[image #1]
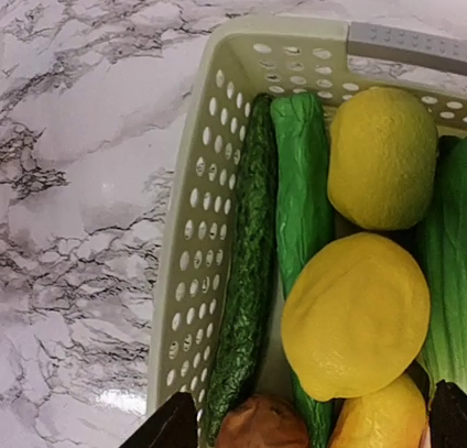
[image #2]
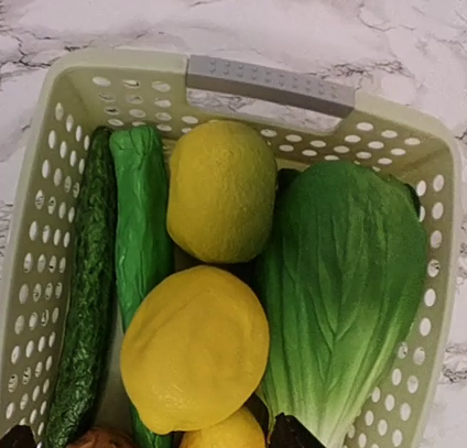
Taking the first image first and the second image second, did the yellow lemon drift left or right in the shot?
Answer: left
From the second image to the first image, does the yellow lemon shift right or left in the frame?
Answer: right
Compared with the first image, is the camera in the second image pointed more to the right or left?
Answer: right
